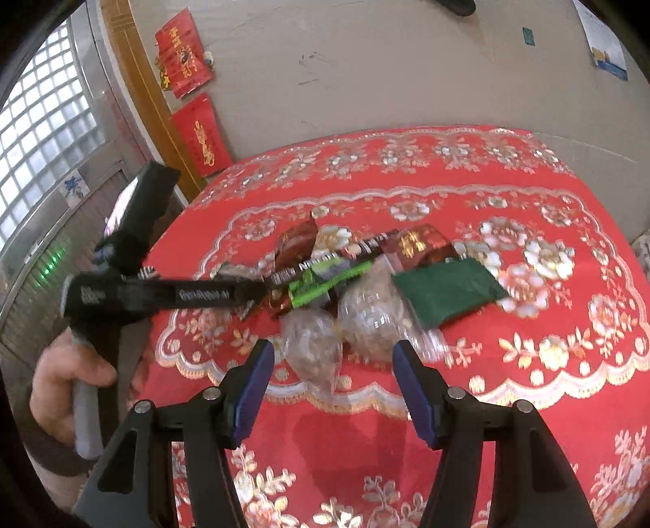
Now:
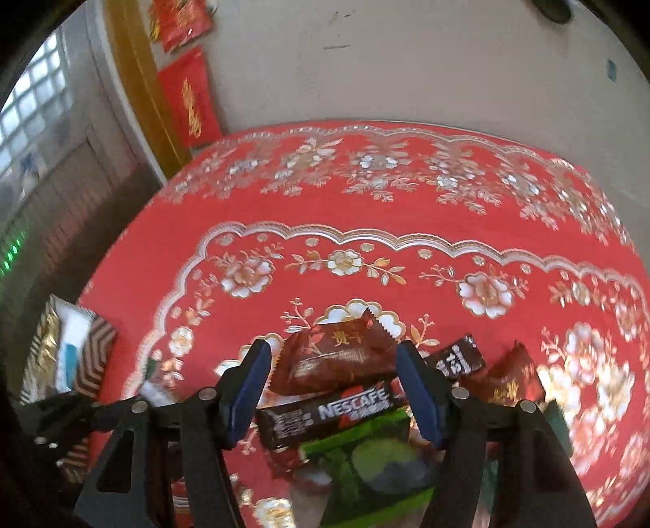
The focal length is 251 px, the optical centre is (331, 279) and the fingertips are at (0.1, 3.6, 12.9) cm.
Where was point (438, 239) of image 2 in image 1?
[378, 190]
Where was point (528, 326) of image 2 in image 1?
[443, 221]
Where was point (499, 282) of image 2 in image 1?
[419, 203]
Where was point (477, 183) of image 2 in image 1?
[414, 157]
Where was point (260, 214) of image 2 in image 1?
[267, 200]
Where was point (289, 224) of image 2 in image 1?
[286, 201]
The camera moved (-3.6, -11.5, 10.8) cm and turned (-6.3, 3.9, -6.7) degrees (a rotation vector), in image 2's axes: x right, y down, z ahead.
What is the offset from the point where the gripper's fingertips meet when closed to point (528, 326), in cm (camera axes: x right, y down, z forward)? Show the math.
In image 1: (443, 221)
Lens distortion: too large to triangulate
Depth ≈ 14.6 cm
Right of the camera ≈ 15.2 cm
Down from the camera ≈ 3.6 cm
From the fingertips = (right, down, depth) - fingertips = (15.2, 3.6, 14.6) - (0.1, 3.6, 12.9) = (15.1, 0.0, 1.7) cm
If I closed now, would that point be between the fingertips? no
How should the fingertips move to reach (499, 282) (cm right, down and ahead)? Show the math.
In image 1: (419, 203)
Lens distortion: too large to triangulate
Depth ≈ 17.2 cm
Right of the camera ≈ 13.7 cm
Down from the camera ≈ 0.2 cm
From the fingertips = (right, down, depth) - fingertips = (13.7, 0.2, 17.2) - (0.1, 3.6, 12.9) = (13.6, -3.4, 4.3) cm
If I closed now, would that point be between the fingertips? no
